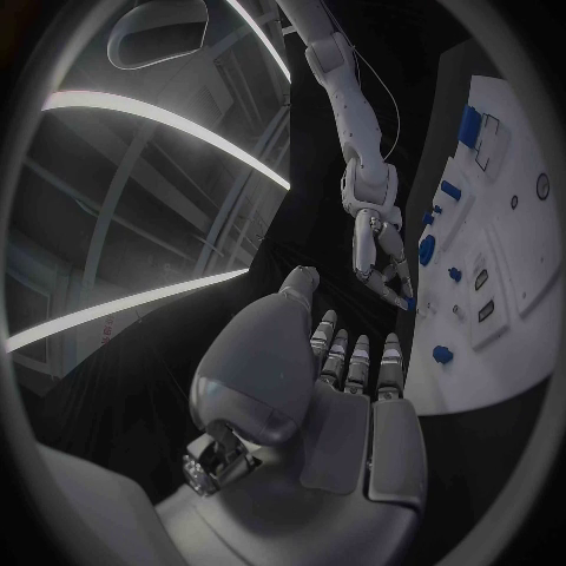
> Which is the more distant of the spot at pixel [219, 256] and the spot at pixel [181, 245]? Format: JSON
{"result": "spot at pixel [219, 256]"}
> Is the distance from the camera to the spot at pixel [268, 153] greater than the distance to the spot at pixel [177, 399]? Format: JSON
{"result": true}
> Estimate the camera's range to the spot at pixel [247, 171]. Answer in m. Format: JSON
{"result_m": 2.29}
